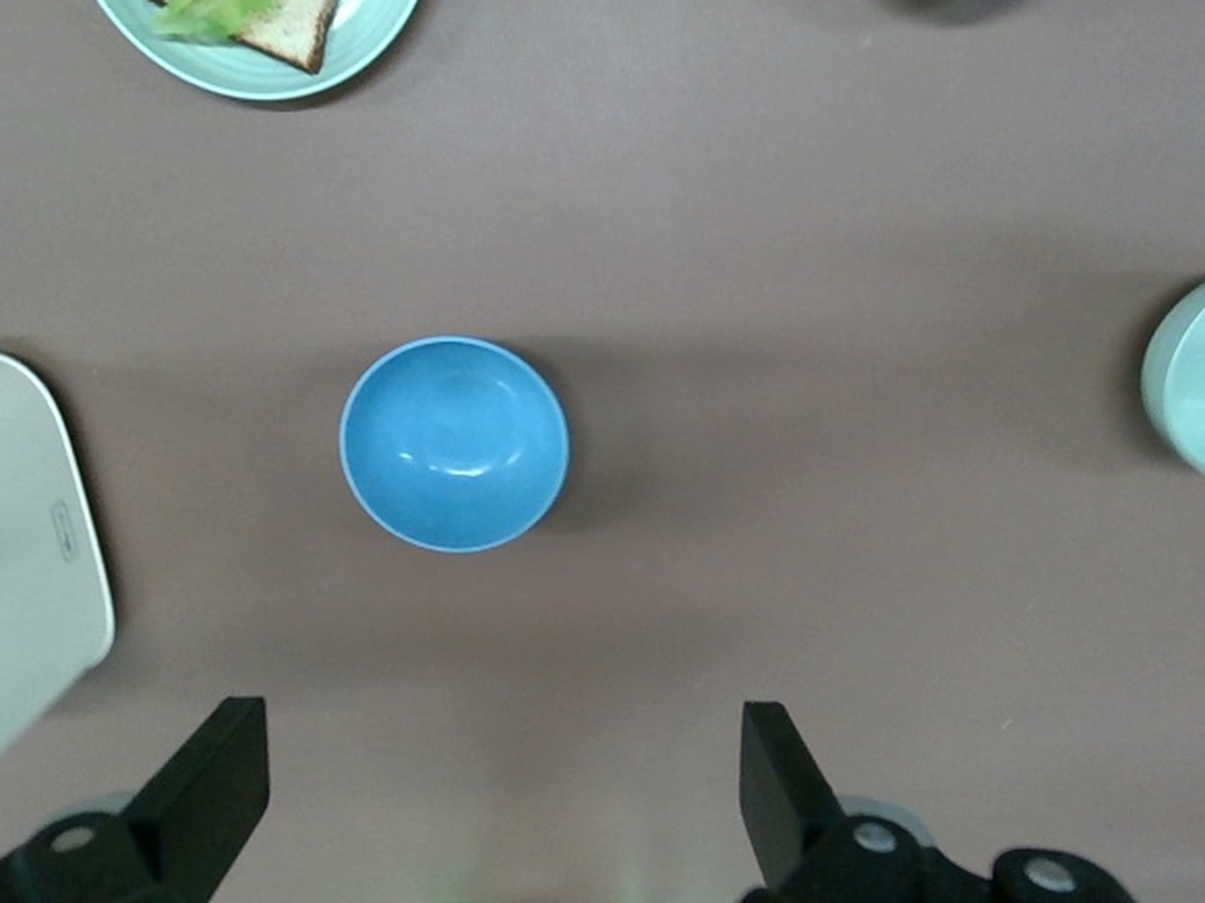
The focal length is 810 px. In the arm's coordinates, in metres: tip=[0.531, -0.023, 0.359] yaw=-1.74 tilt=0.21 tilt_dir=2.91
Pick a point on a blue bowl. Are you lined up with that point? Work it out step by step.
Blue bowl: pixel (454, 427)
Going straight down, the gripper lands at: (549, 344)
Error right in the picture ≈ -0.063 m
Error up in the picture ≈ -0.053 m
Picture right, in the arm's axes = (cos(yaw), sin(yaw)) = (cos(-1.74), sin(-1.74)) = (-0.168, -0.986)
Picture up, in the arm's axes = (-sin(yaw), cos(yaw)) = (0.986, -0.168)
Move = error right × picture right + error up × picture up = -0.063 × (-0.168, -0.986) + (-0.053) × (0.986, -0.168) = (-0.042, 0.071) m
New position = tip + move = (0.531, -0.023) + (-0.042, 0.071) = (0.489, 0.048) m
Length of the move = √((-0.042)² + 0.071²) = 0.082 m
Lined up (within 0.02 m)? 0.082 ≥ 0.02, so no
